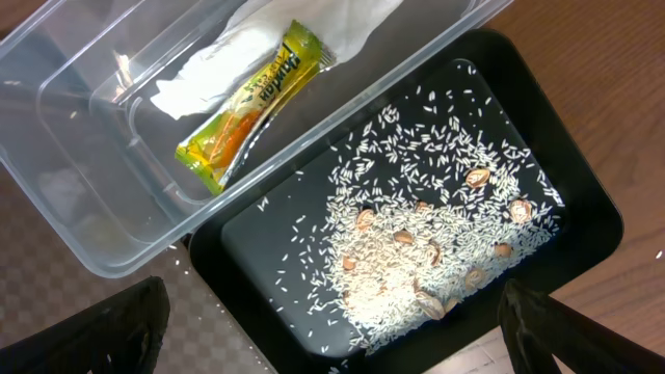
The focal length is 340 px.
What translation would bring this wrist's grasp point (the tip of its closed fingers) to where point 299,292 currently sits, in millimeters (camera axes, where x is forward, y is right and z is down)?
(192, -25, 56)

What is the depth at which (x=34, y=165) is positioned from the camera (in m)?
0.180

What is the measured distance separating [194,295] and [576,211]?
0.322 metres

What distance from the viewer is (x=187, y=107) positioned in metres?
0.251

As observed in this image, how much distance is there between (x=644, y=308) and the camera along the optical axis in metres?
0.279

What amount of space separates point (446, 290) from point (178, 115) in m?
0.257

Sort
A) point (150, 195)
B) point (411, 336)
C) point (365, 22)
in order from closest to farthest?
point (365, 22) → point (150, 195) → point (411, 336)

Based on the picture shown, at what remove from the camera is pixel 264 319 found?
279mm

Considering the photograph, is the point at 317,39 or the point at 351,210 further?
the point at 351,210

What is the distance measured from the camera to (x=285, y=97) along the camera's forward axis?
9.59 inches

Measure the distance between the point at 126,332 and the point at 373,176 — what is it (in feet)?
0.701

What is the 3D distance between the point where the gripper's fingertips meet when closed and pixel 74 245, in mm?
157

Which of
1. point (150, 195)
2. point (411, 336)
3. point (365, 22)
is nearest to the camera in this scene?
point (365, 22)

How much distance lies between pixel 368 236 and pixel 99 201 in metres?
0.191

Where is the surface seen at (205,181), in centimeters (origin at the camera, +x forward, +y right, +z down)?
(26.3, -9.7, -0.3)

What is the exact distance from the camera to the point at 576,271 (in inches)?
9.79

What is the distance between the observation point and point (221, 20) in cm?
25.4

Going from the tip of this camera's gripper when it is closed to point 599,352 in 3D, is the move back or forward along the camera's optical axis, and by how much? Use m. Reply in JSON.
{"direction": "back", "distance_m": 0.036}

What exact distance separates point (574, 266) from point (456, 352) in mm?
111

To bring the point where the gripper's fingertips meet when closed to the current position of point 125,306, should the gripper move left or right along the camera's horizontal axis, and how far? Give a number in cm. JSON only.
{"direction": "left", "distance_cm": 5.0}

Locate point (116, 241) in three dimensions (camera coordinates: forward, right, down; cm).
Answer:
(19.5, -12.4, 3.3)

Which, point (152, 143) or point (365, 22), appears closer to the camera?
point (365, 22)

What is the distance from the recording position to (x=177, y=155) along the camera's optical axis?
0.814ft

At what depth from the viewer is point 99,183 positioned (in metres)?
0.216

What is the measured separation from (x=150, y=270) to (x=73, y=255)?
0.069 meters

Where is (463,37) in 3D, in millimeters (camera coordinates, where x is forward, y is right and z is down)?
(233, 93, -103)

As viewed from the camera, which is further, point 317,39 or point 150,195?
point 150,195
